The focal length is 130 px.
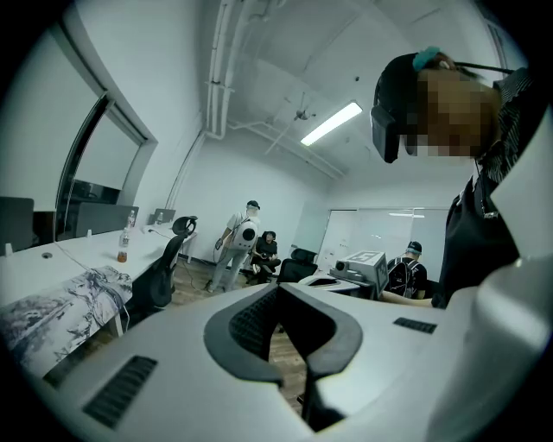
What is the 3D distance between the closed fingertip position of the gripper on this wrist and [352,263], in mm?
183

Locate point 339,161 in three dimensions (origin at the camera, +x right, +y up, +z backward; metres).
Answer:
(1.684, 1.601, -3.090)

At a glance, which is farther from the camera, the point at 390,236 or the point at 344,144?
the point at 344,144

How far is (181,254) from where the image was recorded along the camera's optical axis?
2.39 m

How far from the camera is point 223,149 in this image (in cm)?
250.3

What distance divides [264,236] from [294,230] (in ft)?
2.68

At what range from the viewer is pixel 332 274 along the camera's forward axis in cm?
24.8

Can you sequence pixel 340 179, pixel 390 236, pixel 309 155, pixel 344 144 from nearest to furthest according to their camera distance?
pixel 390 236 → pixel 344 144 → pixel 309 155 → pixel 340 179

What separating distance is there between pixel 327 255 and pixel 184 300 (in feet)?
10.41

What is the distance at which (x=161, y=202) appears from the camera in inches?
66.37

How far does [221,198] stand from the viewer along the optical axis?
258.9 cm

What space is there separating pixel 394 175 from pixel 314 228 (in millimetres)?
2337

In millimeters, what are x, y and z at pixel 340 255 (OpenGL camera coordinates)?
(1567, -845, -2894)

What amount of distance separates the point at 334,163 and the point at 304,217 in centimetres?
167.3

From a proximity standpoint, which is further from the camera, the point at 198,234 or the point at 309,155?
the point at 309,155

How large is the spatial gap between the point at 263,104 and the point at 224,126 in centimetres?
90.6

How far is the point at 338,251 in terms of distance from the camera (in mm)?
2988

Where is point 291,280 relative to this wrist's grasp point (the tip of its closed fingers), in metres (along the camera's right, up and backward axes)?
(0.178, -0.641, -1.332)

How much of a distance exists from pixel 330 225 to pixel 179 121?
3.81m

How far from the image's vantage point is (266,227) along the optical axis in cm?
302.4

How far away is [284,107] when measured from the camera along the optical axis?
2015 millimetres

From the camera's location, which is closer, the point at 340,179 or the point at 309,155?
the point at 309,155

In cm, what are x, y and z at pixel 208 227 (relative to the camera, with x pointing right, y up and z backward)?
(-139.2, -13.5, -253.1)

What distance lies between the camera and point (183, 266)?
218.0cm

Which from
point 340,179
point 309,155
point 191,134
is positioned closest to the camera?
point 191,134

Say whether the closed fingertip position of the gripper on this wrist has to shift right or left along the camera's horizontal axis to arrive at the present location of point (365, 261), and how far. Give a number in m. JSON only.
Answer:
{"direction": "right", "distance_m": 0.158}

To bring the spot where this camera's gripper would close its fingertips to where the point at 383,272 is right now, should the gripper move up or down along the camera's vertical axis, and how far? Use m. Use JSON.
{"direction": "down", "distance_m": 0.044}
